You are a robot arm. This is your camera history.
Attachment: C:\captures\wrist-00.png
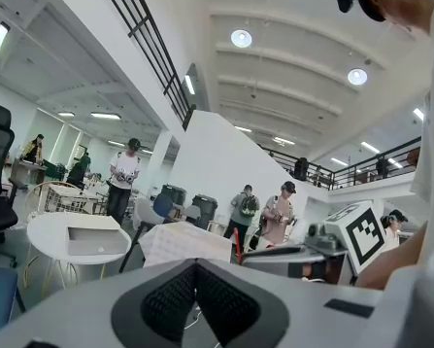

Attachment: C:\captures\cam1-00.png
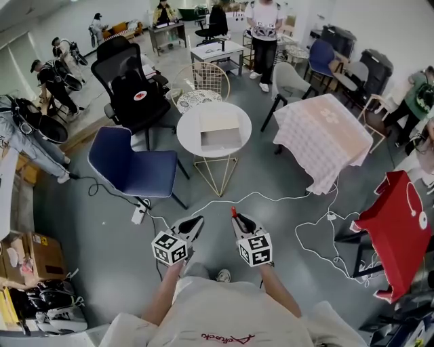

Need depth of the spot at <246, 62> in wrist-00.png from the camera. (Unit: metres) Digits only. 4.85
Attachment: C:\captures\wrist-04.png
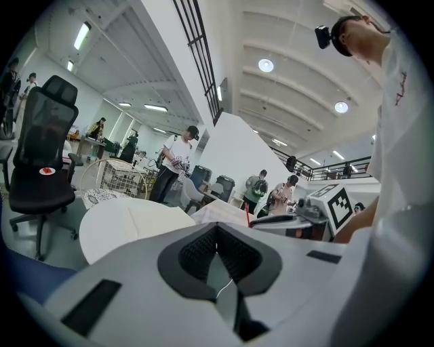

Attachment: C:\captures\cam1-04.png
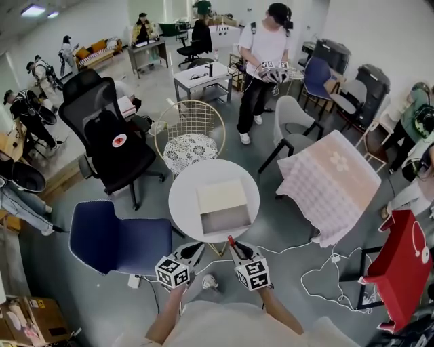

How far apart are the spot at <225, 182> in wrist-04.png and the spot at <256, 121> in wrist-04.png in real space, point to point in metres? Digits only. 5.86
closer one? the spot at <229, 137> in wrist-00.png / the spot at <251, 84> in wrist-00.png spot at <229, 137> in wrist-00.png
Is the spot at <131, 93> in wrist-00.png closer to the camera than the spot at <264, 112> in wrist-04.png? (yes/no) Yes.
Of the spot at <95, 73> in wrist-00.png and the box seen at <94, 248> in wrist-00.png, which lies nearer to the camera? box seen at <94, 248> in wrist-00.png
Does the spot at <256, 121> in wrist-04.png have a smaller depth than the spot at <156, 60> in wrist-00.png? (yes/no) No.
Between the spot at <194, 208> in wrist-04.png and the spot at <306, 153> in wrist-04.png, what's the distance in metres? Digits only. 8.59
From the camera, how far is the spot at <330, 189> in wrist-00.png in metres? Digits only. 5.32
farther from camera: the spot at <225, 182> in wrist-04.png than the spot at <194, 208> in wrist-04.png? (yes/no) Yes.
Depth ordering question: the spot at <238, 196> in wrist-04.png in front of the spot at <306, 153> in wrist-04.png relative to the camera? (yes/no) Yes.
